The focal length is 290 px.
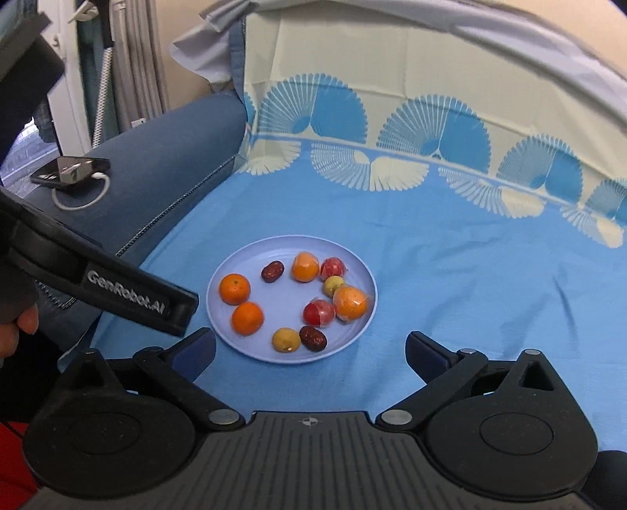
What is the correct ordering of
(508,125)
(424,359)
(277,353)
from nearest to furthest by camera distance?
(424,359) → (277,353) → (508,125)

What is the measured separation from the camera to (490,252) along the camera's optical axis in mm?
406

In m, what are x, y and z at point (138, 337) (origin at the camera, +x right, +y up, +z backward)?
(-0.206, -0.089, -0.300)

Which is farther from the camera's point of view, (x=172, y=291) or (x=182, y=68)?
(x=182, y=68)

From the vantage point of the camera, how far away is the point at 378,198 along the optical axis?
0.53 metres

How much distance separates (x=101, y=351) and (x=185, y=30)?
1.03 meters

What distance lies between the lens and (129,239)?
0.37 meters

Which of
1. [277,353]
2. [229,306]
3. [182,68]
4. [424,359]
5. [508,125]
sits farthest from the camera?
[182,68]

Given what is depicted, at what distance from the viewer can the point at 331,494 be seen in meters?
0.04

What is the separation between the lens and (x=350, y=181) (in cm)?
57.8

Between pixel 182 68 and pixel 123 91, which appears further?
pixel 182 68

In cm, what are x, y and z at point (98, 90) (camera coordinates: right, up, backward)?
(-66.1, 53.7, -61.1)

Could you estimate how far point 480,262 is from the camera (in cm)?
39.1

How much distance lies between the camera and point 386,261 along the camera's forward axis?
0.41 m

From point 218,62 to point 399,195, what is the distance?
1.955ft

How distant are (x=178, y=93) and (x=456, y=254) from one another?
3.485 ft

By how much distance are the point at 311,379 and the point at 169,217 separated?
1.166 feet

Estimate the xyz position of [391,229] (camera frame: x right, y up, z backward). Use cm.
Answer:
(13.0, 5.4, -46.0)

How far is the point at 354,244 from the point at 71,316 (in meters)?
0.40

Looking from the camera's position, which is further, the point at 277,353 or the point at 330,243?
the point at 330,243

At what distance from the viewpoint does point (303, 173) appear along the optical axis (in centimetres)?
60.9

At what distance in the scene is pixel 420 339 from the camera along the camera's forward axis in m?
0.12

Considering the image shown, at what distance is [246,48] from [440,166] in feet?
1.83
